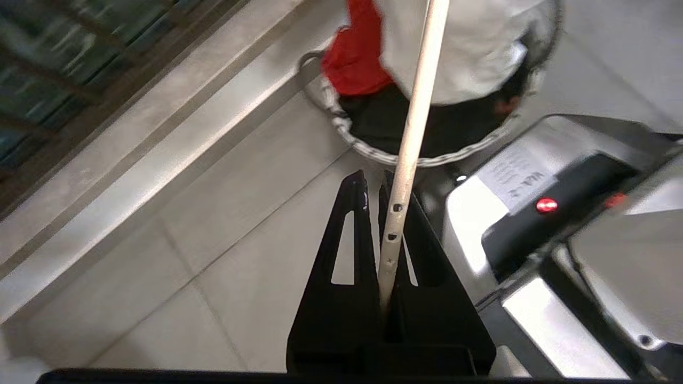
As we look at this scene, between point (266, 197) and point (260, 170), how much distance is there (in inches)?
3.24

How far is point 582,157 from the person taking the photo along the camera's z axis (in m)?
0.599

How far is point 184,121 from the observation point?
840mm

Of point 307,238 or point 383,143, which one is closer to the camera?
point 383,143

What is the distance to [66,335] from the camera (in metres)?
1.103

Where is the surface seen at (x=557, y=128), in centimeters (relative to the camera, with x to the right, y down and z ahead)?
(39.3, -11.9, 61.6)

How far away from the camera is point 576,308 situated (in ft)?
1.236

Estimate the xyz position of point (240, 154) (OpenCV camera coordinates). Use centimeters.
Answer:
(-30.0, -12.2, 105.1)

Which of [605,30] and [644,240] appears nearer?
[644,240]

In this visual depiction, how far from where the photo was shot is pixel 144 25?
724 mm

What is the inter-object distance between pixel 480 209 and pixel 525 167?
0.109 m

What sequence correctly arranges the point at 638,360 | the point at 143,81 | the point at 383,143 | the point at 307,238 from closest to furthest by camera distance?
the point at 638,360
the point at 383,143
the point at 143,81
the point at 307,238

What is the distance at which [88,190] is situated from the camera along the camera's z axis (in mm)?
822

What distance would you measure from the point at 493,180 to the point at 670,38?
2.087 feet

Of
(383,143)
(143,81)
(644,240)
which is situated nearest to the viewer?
(644,240)

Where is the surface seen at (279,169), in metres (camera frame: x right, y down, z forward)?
(-0.176, -0.075, 1.014)

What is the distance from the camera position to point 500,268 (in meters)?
0.607

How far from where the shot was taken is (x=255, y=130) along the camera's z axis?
1050 millimetres

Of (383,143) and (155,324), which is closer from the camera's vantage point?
(383,143)

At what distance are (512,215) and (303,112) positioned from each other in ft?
2.116

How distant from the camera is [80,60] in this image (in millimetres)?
698

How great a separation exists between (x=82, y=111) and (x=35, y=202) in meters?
0.273

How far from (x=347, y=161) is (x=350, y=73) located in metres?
0.355
